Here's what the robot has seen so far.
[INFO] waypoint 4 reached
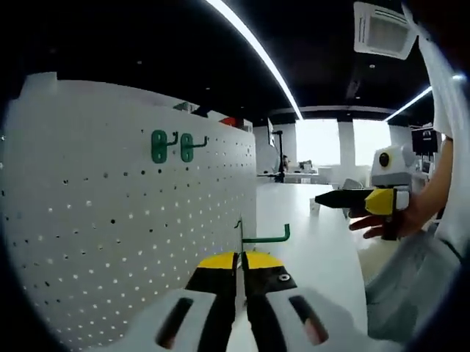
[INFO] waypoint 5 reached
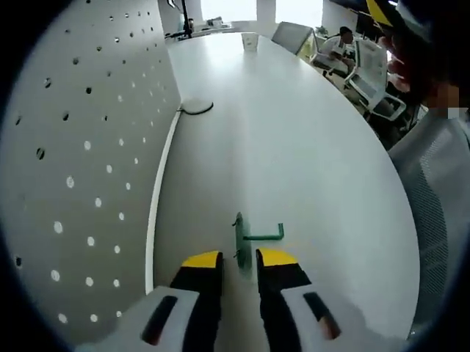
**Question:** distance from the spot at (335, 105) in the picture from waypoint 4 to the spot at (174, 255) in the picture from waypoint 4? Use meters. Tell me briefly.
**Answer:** roughly 5.4 m

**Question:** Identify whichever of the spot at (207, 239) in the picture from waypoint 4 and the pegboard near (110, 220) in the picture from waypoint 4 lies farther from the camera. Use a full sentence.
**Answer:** The spot at (207, 239) in the picture from waypoint 4 is further away.

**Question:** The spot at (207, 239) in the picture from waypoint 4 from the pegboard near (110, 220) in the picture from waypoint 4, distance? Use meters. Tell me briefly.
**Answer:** approx 0.2 m

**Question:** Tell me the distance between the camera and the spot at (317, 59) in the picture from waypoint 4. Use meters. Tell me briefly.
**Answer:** 1.9 m or so.

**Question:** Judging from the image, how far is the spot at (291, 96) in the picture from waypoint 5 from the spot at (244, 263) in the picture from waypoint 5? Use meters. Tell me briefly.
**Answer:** Around 0.3 m.

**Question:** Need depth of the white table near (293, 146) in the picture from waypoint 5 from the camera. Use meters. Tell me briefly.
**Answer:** 0.2 m, roughly.

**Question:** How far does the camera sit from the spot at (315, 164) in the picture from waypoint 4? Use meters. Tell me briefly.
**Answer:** I'd estimate 5.0 m.

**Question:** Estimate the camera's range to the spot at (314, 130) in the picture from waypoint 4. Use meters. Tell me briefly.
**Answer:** Looks like 4.9 m.

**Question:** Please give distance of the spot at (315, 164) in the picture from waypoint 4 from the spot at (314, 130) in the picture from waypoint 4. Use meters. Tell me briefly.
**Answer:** About 1.2 m apart.

